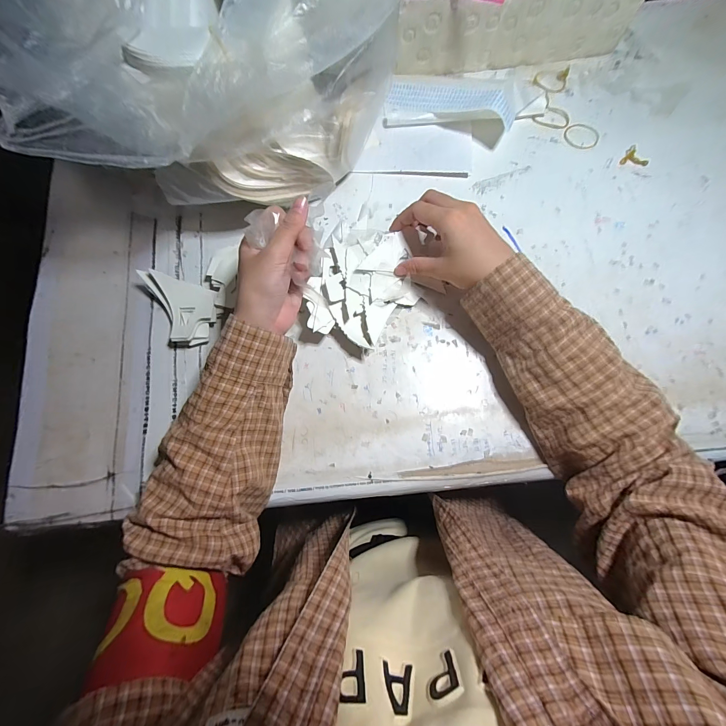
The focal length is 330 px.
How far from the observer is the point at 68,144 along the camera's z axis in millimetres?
246

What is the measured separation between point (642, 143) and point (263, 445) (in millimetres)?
581

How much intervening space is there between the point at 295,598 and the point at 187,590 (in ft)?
0.31

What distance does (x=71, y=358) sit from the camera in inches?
14.52

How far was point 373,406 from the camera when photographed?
0.34 meters

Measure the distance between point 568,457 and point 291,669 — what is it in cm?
26.9

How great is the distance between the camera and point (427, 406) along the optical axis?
1.122ft

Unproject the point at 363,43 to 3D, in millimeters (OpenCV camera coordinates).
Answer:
(1, -275, 283)

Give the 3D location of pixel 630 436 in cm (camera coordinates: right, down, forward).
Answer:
(21.3, 5.9, 26.3)

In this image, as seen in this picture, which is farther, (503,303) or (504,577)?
(503,303)

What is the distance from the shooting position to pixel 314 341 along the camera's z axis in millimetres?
363

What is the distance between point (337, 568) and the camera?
23.9cm

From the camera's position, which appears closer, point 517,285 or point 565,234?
point 517,285

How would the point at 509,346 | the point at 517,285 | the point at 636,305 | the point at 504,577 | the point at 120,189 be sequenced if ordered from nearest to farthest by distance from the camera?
the point at 504,577, the point at 517,285, the point at 509,346, the point at 636,305, the point at 120,189

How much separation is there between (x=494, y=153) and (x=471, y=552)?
448mm

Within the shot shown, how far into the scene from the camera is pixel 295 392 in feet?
1.15

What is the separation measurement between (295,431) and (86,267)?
325 mm

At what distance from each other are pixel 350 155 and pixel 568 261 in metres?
0.27

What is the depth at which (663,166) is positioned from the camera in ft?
1.33

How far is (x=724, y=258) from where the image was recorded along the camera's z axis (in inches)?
14.84

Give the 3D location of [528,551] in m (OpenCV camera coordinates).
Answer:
(0.144, 0.164, 0.287)

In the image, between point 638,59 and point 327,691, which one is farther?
point 638,59

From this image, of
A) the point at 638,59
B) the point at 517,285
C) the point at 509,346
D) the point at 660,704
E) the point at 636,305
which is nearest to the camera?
the point at 660,704
